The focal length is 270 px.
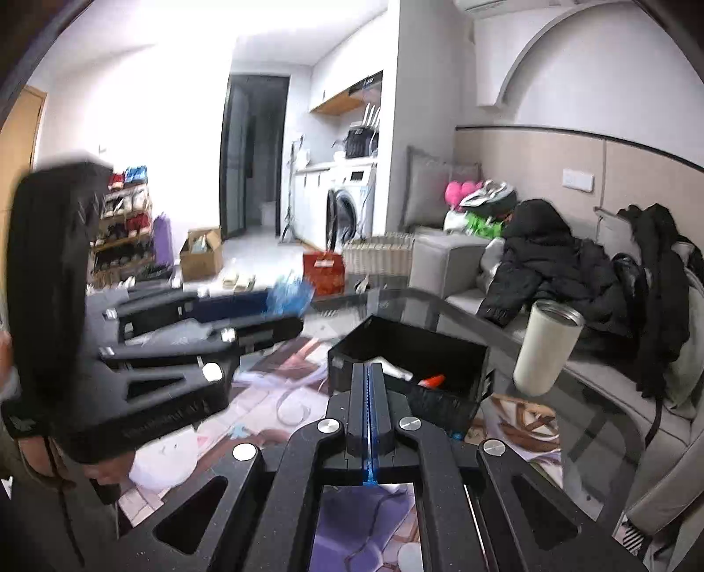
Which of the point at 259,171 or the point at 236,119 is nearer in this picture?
the point at 236,119

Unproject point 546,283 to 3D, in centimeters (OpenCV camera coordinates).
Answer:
(60.4, -7.4, 74.9)

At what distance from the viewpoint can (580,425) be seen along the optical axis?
27.0cm

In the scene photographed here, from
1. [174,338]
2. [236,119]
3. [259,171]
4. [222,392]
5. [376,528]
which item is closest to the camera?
[222,392]

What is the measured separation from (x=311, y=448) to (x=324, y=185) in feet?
8.036

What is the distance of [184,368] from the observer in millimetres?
84

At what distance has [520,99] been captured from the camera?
103.8cm

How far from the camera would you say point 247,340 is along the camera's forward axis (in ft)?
0.393

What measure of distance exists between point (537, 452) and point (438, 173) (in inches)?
57.86

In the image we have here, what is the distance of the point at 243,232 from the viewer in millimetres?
3203

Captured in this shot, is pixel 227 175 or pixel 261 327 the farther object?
pixel 227 175

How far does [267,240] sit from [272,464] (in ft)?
11.090

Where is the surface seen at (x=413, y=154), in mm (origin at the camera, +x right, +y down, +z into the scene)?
(281, -873, 1373)

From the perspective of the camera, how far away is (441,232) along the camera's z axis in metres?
1.385

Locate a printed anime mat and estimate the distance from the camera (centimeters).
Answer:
(282, 387), 33.5 centimeters

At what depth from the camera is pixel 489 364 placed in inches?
16.39

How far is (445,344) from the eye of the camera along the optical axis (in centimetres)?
35.0

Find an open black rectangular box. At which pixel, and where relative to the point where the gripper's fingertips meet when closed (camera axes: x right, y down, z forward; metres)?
(439, 352), offset (0.102, 0.028, 0.228)

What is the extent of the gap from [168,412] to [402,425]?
0.081m
